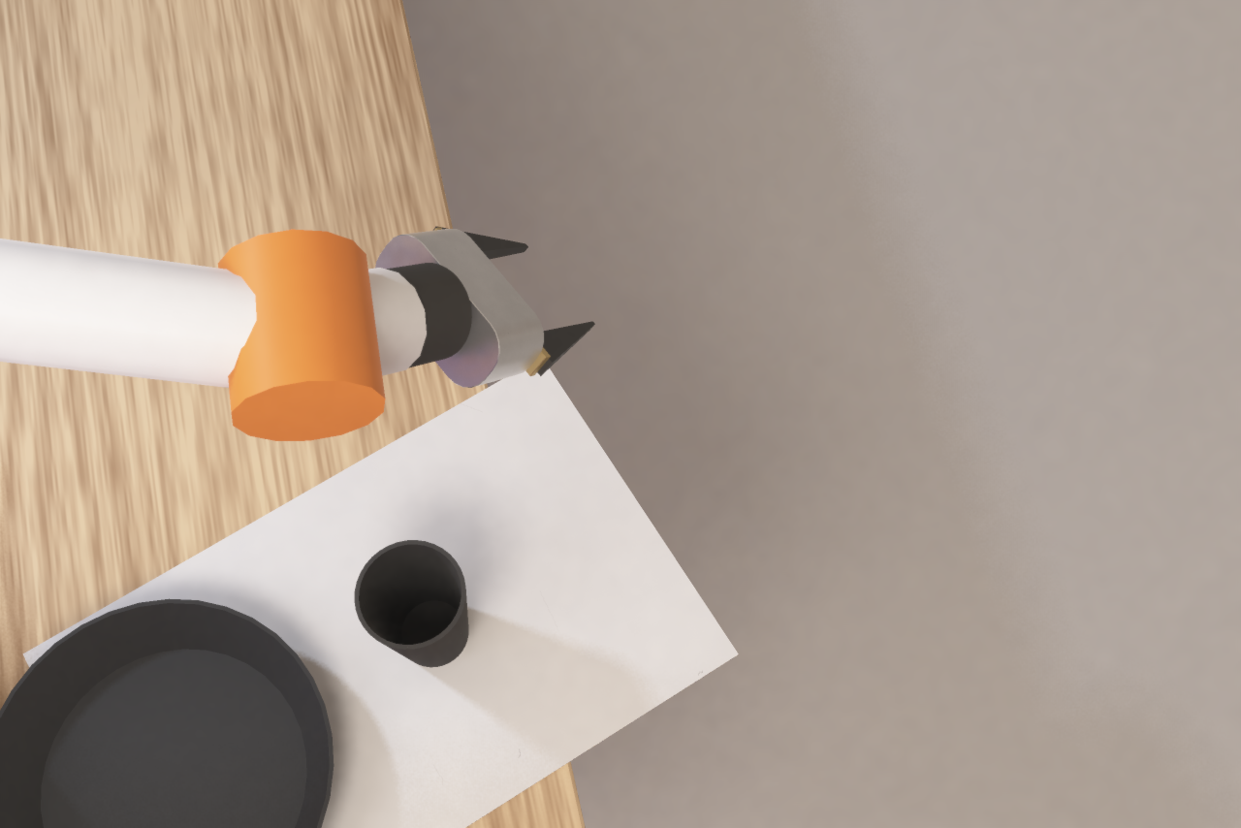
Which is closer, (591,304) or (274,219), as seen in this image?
(274,219)

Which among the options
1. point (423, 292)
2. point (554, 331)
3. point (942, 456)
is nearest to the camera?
point (423, 292)

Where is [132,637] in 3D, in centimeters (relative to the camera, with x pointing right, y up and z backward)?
(-34.8, -15.9, -102.6)

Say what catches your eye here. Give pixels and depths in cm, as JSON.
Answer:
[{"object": "cup", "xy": [414, 602], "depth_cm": 104.4}]

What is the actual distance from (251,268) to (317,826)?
15.83 inches

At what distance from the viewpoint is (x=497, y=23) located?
6.747ft

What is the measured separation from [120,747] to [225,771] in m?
0.078

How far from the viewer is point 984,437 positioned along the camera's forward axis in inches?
71.67

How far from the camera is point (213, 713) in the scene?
3.362 ft

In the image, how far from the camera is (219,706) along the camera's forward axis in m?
1.026

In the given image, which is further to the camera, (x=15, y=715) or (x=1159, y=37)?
(x=1159, y=37)

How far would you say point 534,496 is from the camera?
1084 mm

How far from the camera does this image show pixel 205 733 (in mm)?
1020

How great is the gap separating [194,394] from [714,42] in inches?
45.30

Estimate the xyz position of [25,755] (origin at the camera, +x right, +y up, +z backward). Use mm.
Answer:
(-413, -237, -1001)

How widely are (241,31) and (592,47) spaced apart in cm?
87.0

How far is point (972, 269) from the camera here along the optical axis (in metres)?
1.906

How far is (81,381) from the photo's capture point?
1125 mm
